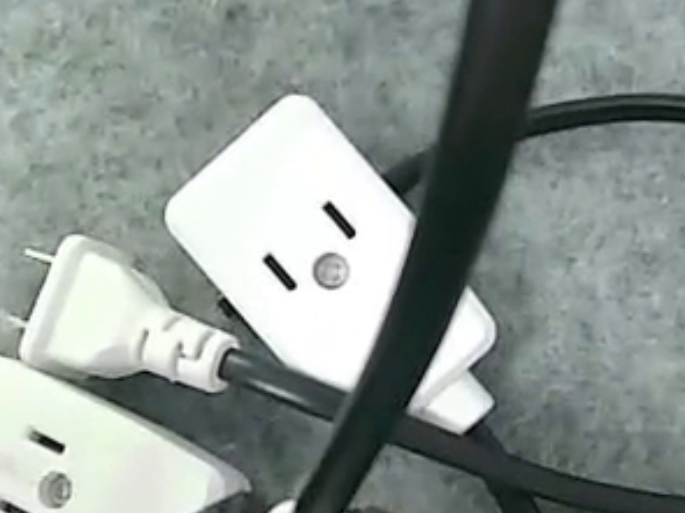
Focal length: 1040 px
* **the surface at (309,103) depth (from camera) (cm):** 16.2
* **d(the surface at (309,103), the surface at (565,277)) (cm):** 5.1
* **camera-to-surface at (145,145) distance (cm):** 20.1
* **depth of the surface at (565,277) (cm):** 17.5
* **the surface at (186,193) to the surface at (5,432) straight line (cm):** 4.8
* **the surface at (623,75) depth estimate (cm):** 18.3
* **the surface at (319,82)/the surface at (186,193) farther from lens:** surface at (319,82)
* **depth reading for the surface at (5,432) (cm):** 16.7
